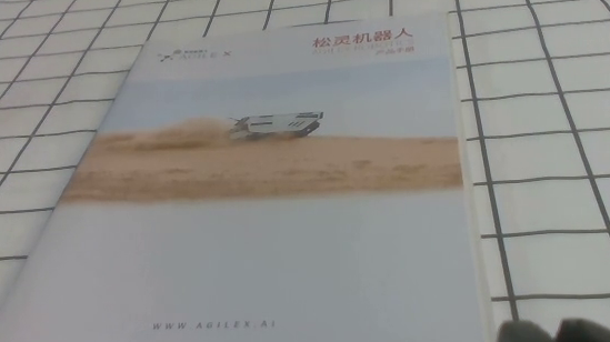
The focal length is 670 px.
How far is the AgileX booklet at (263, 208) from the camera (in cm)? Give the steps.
Actual size ≈ 22.3 cm
Endpoints: (55, 211), (470, 206)
Size in the image = √((470 - 55)² + (211 - 206)²) = 415 px
Distance from the camera = focal length · actual size / size in the image = 670 · 22.3 / 415 = 36.0 cm
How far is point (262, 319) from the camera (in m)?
0.291
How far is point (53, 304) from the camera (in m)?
0.322
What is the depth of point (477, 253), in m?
0.300
